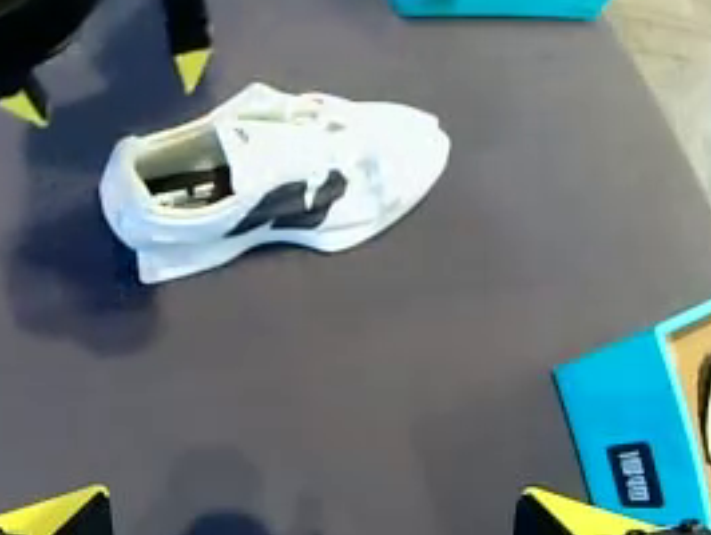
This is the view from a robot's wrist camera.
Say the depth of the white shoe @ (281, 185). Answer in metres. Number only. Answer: 0.383
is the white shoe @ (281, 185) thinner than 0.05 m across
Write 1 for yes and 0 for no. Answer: 0
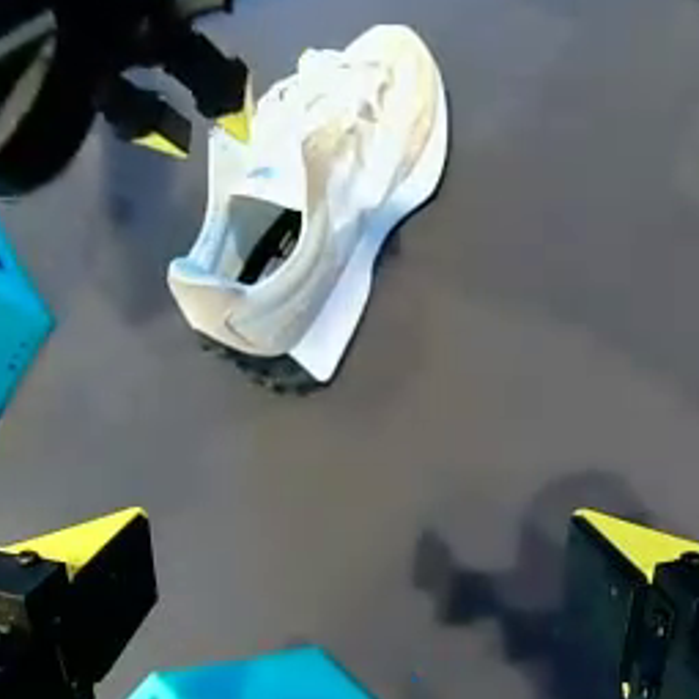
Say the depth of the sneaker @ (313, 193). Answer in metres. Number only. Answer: 0.330
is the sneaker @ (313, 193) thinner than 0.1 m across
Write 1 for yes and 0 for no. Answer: 0
